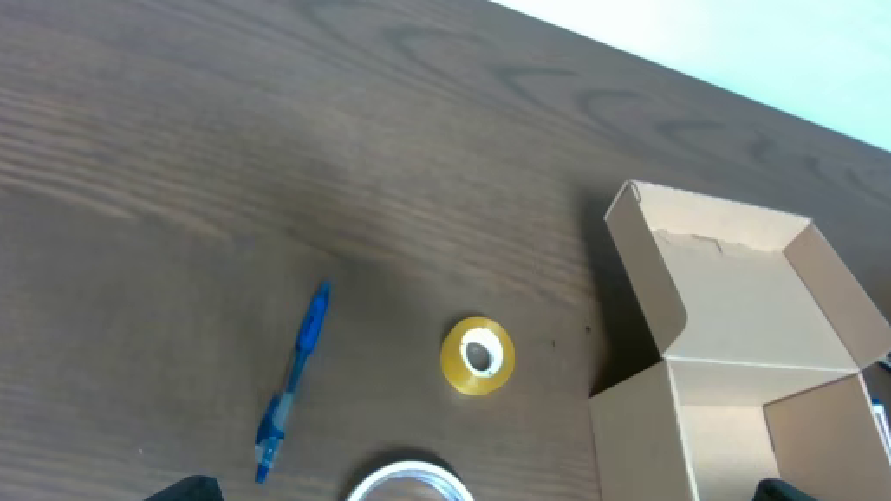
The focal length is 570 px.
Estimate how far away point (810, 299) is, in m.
0.480
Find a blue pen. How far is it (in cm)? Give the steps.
Location: (271, 430)
Edges: (257, 469), (327, 283)
Size in pixels = sqrt((327 - 257)**2 + (469 - 283)**2) = 199 px
Real size ~ 13.4 cm
Distance from the camera = focal length * real size / size in pixels = 570 * 13.4 / 199 = 38.4 cm
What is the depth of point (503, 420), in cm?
42.2
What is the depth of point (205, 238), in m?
0.395
